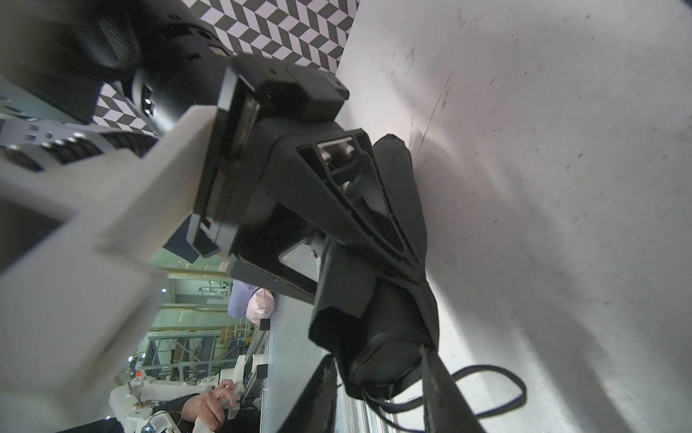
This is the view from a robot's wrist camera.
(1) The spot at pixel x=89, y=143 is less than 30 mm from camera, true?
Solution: no
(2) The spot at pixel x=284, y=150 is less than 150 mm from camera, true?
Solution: yes
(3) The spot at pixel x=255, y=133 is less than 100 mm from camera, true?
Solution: yes
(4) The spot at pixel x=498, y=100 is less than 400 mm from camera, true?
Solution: yes
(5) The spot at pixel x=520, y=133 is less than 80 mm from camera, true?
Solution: no
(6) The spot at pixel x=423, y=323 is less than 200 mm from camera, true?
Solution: yes
